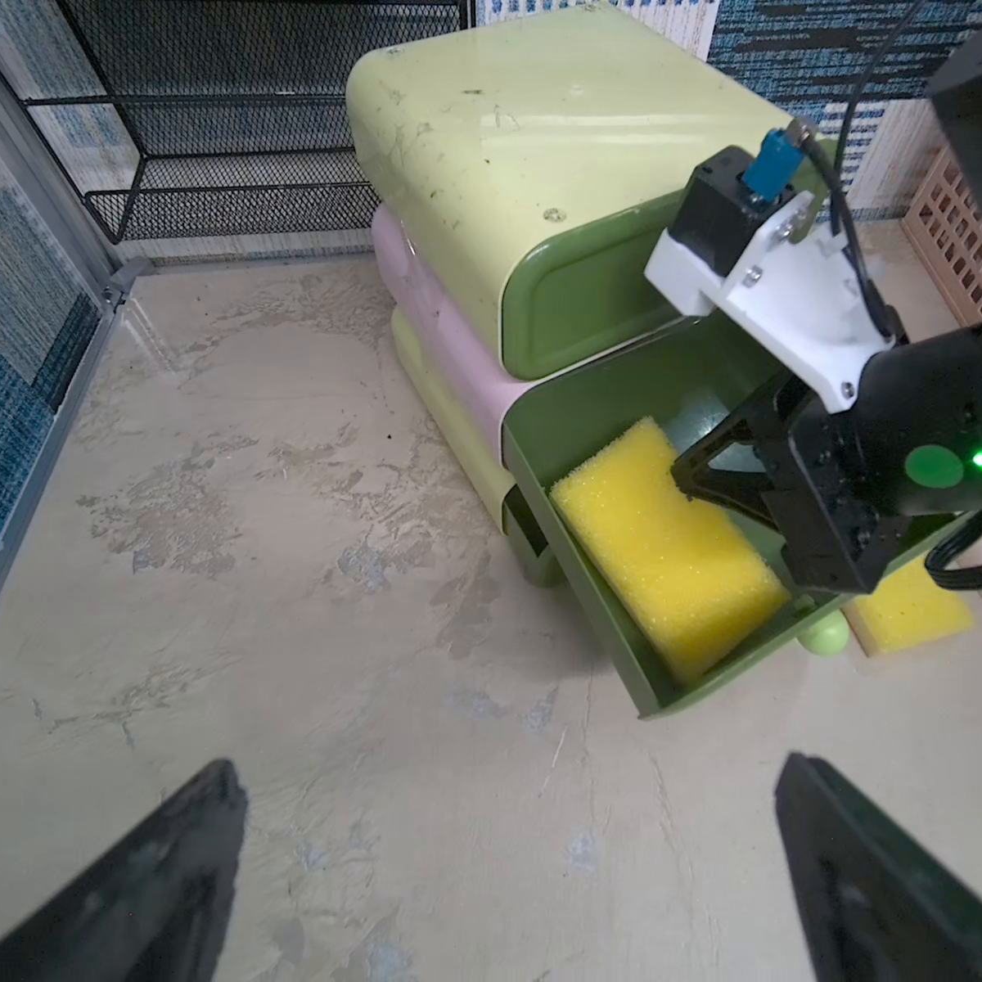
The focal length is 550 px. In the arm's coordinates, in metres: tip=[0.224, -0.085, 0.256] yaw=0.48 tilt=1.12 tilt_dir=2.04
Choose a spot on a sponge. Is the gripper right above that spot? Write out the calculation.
Sponge: pixel (671, 545)
Where the gripper would land: (510, 881)
Error right in the picture ≈ 0.082 m
Error up in the picture ≈ 0.132 m
Picture right, in the arm's axes = (cos(yaw), sin(yaw)) = (cos(0.48), sin(0.48)) = (0.887, 0.462)
Picture up, in the arm's axes = (-sin(yaw), cos(yaw)) = (-0.462, 0.887)
Move = error right × picture right + error up × picture up = 0.082 × (0.887, 0.462) + 0.132 × (-0.462, 0.887) = (0.012, 0.155) m
Target = tip + move = (0.224, -0.085) + (0.012, 0.155) = (0.236, 0.070) m
Length of the move = √(0.012² + 0.155²) = 0.155 m
Lined up (within 0.02 m)? 0.155 ≥ 0.02, so no
